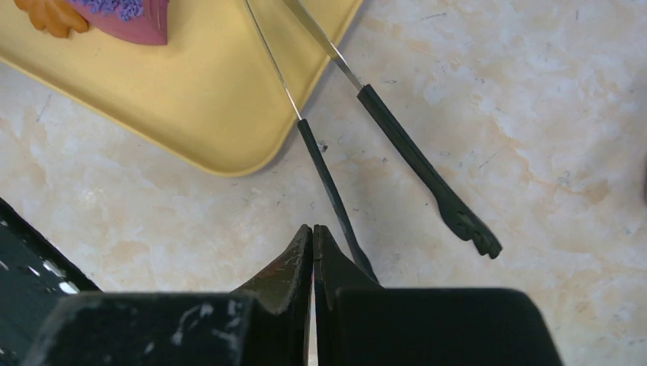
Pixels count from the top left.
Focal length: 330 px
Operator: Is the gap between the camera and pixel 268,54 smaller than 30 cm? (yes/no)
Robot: yes
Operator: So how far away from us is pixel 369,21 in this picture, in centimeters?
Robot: The depth is 22.4 cm.
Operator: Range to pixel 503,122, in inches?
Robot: Close to 9.0 in.
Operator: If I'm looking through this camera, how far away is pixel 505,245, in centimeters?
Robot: It's about 22.5 cm away.
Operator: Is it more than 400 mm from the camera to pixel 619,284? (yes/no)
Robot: no
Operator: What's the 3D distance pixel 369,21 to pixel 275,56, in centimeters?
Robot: It comes to 7.0 cm.
